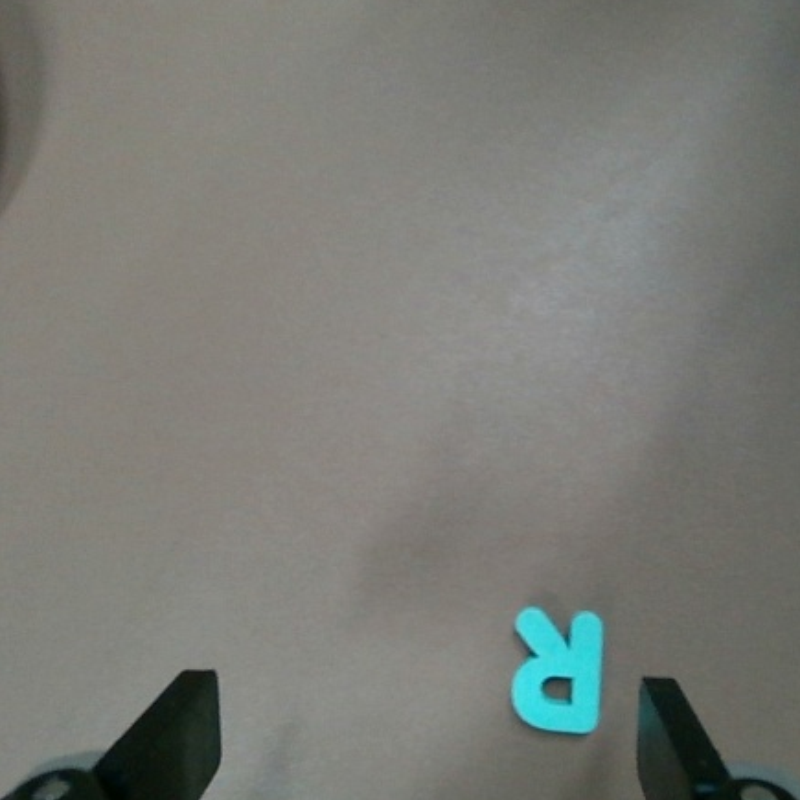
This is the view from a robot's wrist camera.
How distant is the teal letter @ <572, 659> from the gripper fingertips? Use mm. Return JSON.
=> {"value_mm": 58}
